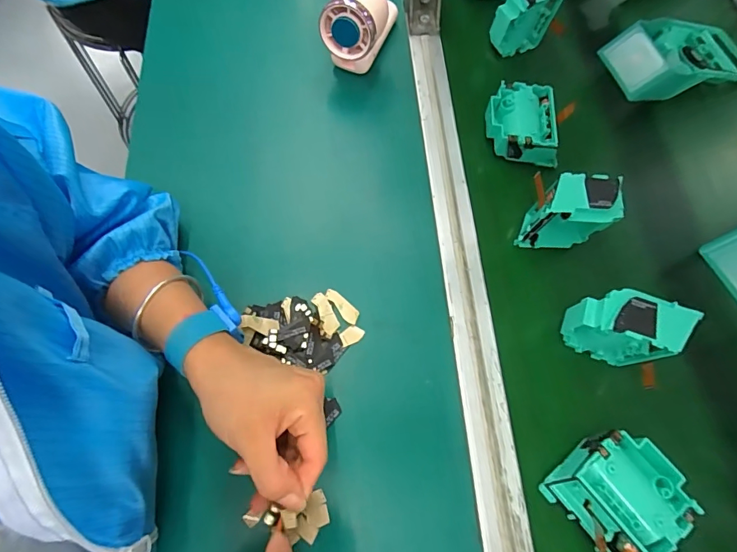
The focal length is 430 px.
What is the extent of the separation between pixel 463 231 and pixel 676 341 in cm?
18.6

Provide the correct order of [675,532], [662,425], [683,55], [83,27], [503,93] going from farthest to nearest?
1. [83,27]
2. [683,55]
3. [503,93]
4. [662,425]
5. [675,532]

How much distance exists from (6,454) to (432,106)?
1.461 feet

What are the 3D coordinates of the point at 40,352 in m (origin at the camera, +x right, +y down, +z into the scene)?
(-0.154, 0.035, 0.202)

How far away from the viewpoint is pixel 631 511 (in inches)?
12.69

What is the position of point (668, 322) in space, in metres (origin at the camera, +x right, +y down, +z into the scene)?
(0.223, 0.033, 0.331)

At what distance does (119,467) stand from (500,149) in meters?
0.410

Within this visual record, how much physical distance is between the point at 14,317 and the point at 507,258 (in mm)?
378

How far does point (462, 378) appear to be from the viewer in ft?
1.219

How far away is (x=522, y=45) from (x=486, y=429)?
42.8 cm

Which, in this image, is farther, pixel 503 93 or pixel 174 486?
pixel 503 93

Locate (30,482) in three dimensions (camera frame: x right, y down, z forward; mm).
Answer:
(-135, 82, 175)

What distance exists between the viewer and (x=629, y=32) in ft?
1.539

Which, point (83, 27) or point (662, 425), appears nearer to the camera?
point (662, 425)

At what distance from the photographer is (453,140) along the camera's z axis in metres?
0.447

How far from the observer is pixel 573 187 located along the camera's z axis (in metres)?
0.362

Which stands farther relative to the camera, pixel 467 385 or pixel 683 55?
pixel 683 55

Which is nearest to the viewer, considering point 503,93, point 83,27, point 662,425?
point 662,425

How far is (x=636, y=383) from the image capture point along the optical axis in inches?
15.67

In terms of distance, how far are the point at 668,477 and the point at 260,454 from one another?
0.971 feet

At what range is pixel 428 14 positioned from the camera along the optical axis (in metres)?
0.502

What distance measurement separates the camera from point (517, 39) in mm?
481

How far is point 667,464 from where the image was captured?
1.100ft
